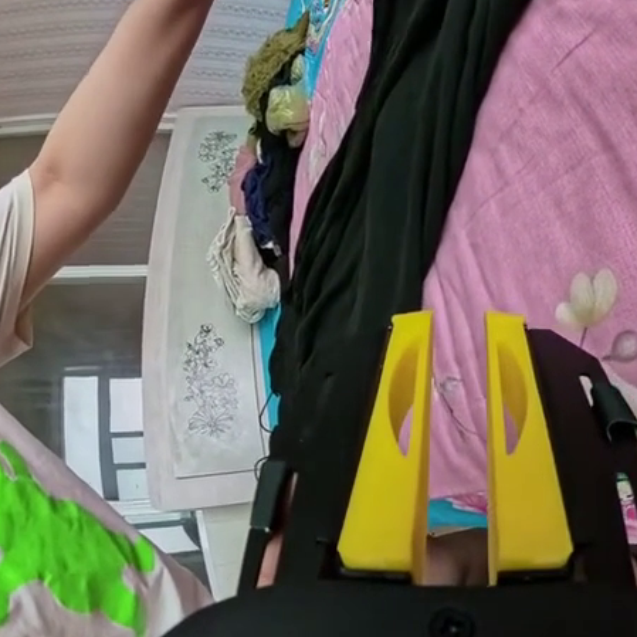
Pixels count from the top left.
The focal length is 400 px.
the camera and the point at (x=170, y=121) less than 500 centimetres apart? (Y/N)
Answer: Y
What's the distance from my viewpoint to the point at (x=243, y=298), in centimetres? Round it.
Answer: 160 centimetres.
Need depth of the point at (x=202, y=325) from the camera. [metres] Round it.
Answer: About 1.97 metres from the camera.
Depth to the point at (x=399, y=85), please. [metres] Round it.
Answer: Estimated at 0.40 metres.
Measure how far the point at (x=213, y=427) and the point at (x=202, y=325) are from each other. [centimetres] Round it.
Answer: That's roughly 49 centimetres.
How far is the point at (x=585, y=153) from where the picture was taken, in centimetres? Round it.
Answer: Roughly 19 centimetres from the viewpoint.
